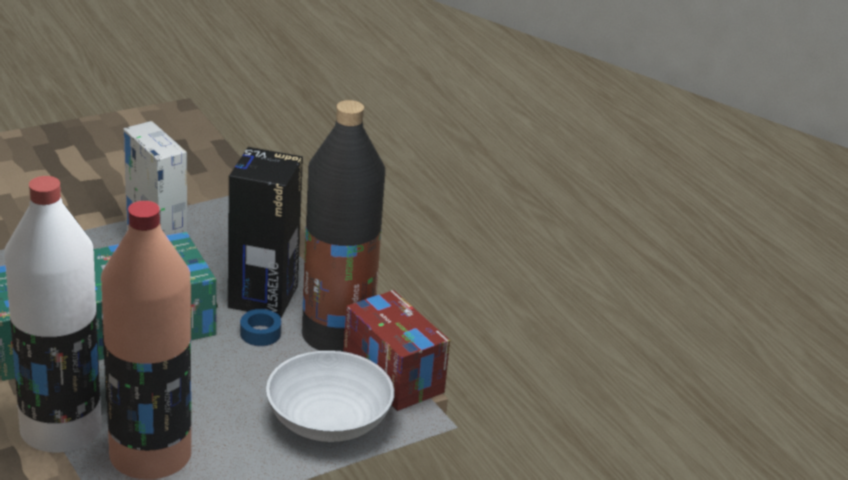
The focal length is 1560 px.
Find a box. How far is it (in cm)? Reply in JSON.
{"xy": [399, 346], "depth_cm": 174.8}
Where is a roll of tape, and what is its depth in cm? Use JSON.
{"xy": [260, 334], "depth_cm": 184.8}
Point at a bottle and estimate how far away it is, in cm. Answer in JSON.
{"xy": [341, 228], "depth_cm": 175.8}
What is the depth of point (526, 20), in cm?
480.0
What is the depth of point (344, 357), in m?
1.79
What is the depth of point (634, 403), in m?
3.32
